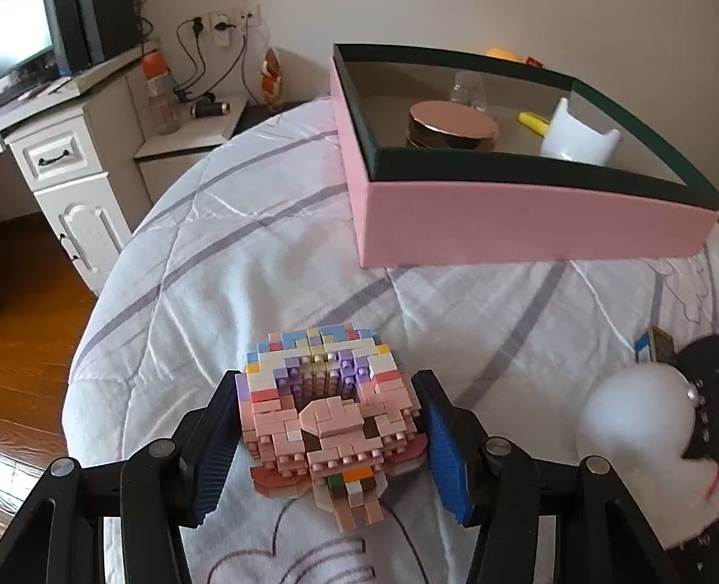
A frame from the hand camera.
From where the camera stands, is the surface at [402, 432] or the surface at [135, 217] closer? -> The surface at [402, 432].
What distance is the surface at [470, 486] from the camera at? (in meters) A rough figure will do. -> 0.07 meters.
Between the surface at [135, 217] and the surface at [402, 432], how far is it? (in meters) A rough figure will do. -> 1.04 meters.
